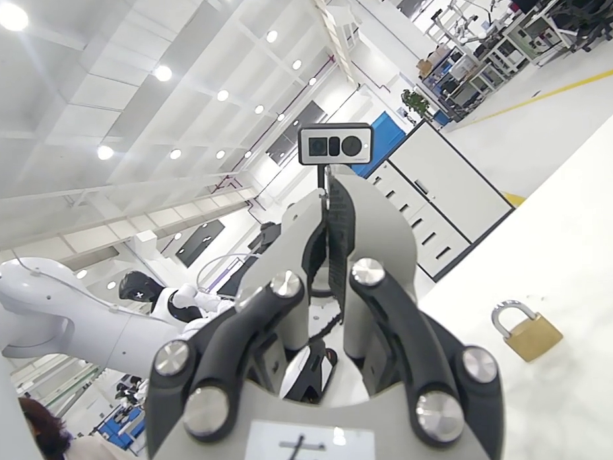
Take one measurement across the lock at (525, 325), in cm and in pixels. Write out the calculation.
Actual span ≈ 4.3 cm
Edges: (507, 345), (537, 313)
Span in the image = √((537 - 507)² + (345 - 313)²) = 44 px
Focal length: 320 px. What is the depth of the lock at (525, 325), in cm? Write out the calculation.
Distance from the camera = focal length × actual span / span in the image = 320 × 4.3 / 44 = 31.3 cm
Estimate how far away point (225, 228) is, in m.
5.92
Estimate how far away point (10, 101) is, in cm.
278.0
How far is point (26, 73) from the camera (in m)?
2.73
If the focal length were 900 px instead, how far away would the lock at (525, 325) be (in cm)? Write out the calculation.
Distance from the camera = focal length × actual span / span in the image = 900 × 4.3 / 44 = 88.0 cm
